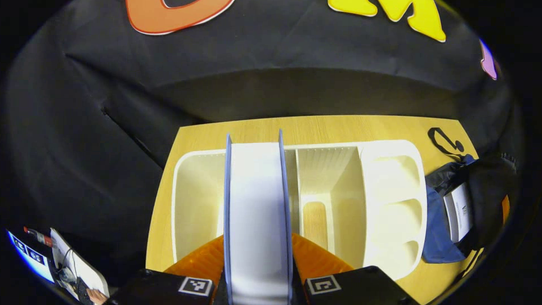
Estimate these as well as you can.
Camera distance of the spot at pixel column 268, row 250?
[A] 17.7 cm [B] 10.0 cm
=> B
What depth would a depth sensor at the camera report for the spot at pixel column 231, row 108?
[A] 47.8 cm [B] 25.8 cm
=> A
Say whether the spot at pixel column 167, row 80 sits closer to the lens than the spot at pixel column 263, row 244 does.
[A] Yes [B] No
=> B
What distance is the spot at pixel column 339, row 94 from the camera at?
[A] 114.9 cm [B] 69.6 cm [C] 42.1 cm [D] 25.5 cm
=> C
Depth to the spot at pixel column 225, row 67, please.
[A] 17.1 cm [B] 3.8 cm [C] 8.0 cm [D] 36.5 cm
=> D
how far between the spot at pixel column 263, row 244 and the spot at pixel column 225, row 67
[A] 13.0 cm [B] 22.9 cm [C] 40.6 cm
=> C
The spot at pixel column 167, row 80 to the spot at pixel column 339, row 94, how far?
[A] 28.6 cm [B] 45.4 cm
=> B
